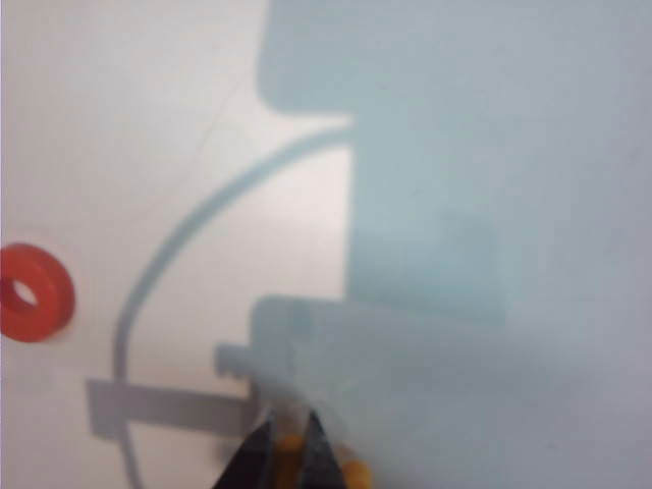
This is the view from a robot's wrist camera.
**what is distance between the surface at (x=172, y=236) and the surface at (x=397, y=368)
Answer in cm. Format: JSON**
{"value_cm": 5.9}

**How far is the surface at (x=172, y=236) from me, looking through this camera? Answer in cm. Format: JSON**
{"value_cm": 10.7}

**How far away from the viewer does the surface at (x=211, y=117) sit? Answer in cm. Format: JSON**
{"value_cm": 9.9}

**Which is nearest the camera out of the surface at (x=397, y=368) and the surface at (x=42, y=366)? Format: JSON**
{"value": "surface at (x=397, y=368)"}

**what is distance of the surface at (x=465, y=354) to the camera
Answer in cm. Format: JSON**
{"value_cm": 10.0}

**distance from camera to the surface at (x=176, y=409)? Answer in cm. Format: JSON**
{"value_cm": 11.9}

